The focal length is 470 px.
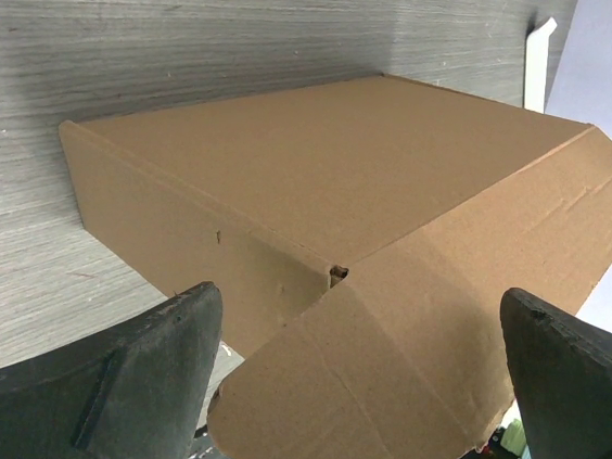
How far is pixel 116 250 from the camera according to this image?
10.02 inches

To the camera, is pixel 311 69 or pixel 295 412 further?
pixel 311 69

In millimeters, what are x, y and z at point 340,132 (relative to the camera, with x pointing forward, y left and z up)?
(255, -19, 53)

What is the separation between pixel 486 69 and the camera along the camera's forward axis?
540 millimetres

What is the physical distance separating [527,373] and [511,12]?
542mm

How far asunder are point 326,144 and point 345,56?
0.518 feet

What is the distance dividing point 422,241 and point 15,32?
19.6 cm

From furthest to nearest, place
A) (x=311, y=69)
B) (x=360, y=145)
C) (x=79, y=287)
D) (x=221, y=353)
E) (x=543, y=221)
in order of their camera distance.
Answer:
(x=221, y=353)
(x=311, y=69)
(x=79, y=287)
(x=360, y=145)
(x=543, y=221)

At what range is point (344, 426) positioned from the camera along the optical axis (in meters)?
0.131

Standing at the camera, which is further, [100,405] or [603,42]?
[603,42]

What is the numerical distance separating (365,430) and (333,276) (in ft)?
0.151

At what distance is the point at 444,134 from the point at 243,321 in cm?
15.4

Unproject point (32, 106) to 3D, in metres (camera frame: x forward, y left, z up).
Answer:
(0.234, 0.126, 0.057)

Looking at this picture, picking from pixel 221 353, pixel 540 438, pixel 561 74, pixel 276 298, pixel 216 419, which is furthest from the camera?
pixel 561 74

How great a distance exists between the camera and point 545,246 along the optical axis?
187mm

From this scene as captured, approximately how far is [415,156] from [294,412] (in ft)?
0.462

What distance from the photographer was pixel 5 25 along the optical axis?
0.215 metres

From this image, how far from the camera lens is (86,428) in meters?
0.081

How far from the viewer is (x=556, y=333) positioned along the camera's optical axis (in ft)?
0.313

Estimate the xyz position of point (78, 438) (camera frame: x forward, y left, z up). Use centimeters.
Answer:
(7.9, 3.6, -3.3)

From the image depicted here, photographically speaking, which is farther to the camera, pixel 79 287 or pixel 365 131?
pixel 79 287

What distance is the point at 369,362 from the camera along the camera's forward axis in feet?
0.461

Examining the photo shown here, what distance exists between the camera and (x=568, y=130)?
0.273 metres
